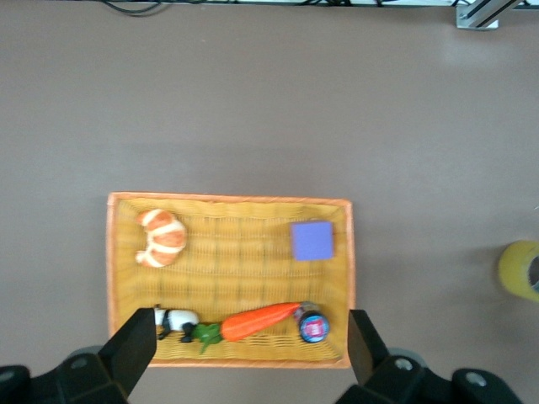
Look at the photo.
Q1. Tell me whether the tray near (349,252) sits left of the fingers. True or false?
A1. false

